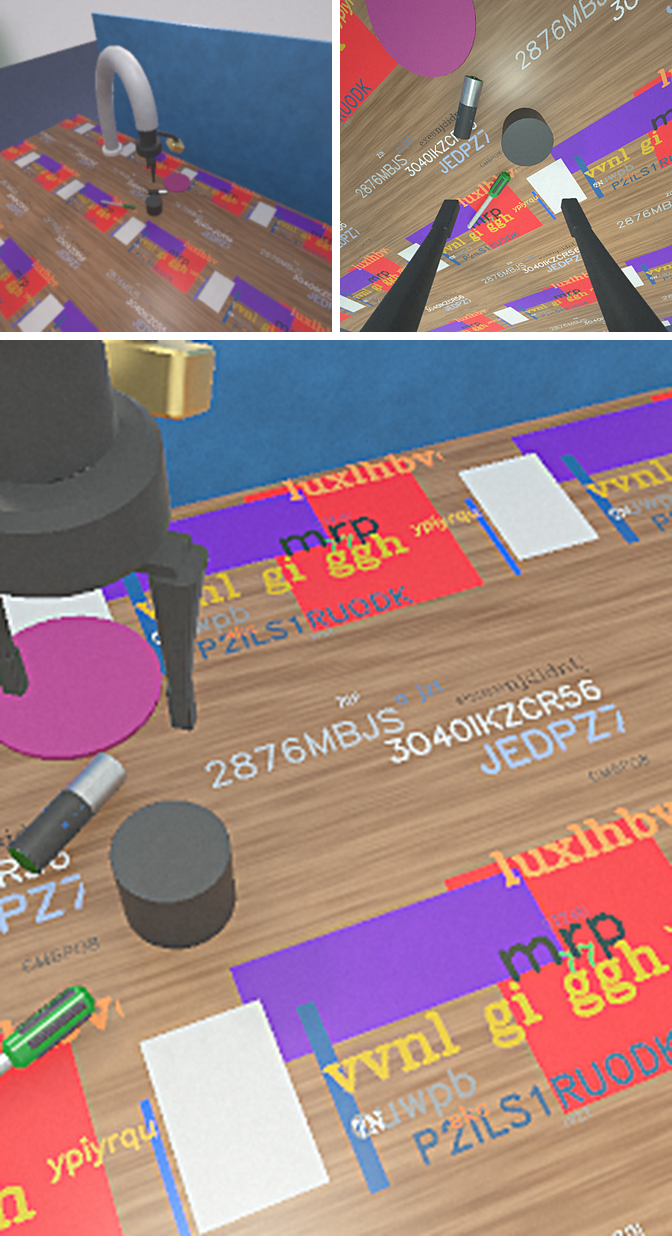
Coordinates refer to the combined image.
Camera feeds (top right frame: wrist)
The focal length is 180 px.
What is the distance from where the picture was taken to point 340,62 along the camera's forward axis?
0.200 meters

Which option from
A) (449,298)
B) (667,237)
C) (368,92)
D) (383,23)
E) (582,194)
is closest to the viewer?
(383,23)

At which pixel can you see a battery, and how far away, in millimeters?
[467, 106], 203 millimeters

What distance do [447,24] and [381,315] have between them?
0.737ft

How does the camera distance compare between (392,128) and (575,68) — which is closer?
(575,68)

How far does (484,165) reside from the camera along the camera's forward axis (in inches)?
10.39

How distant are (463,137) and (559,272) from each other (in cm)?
36.2

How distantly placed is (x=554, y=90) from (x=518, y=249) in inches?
11.52

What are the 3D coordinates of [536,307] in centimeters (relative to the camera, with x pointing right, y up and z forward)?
(8.0, -37.0, 47.3)

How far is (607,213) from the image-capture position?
30.8cm

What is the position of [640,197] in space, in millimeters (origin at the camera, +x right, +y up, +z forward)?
(215, -51, 290)

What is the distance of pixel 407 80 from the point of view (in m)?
0.209

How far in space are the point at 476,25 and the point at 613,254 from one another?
0.442m

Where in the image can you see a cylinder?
(526,137)

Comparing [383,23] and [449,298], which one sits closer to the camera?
[383,23]

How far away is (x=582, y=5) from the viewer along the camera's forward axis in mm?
175

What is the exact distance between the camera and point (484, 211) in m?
0.308

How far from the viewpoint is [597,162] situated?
260mm

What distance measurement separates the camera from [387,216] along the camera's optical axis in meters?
0.317

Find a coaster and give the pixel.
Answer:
(425, 33)

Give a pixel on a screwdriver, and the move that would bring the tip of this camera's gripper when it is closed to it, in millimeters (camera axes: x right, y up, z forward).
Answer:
(493, 194), offset (-21, -19, 160)
